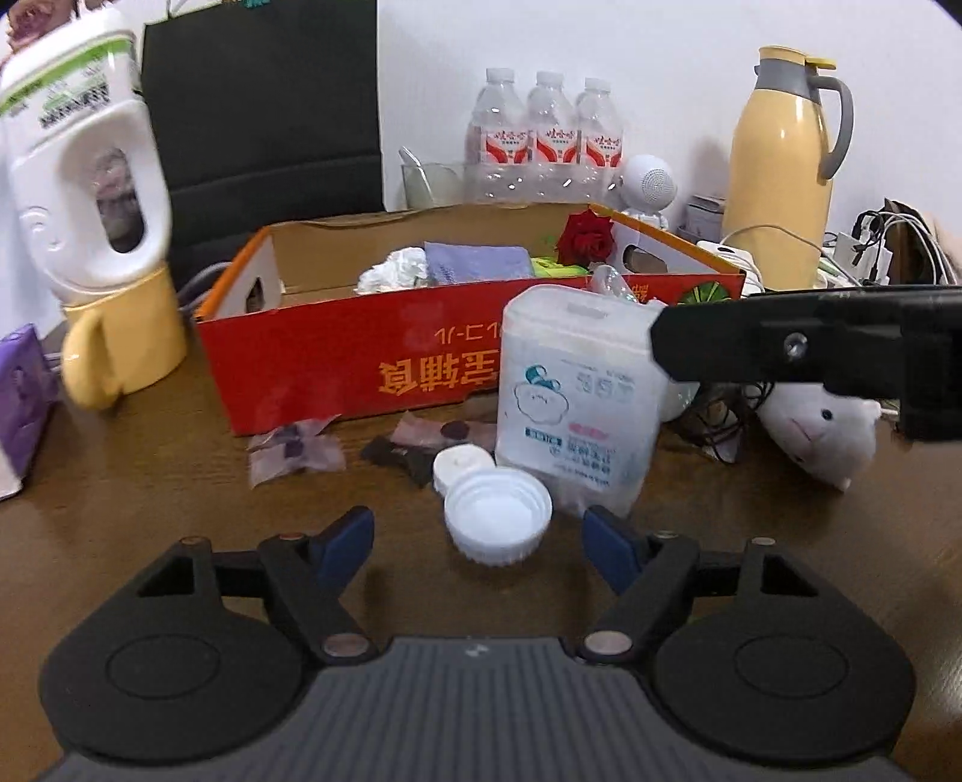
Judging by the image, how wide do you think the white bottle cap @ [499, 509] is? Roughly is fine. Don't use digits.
Thirty-eight millimetres
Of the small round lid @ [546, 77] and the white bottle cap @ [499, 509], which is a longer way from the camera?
The small round lid
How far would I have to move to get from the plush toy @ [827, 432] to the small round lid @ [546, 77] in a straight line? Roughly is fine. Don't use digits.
Four hundred seventy-eight millimetres
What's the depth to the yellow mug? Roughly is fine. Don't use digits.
Two hundred thirty-seven millimetres
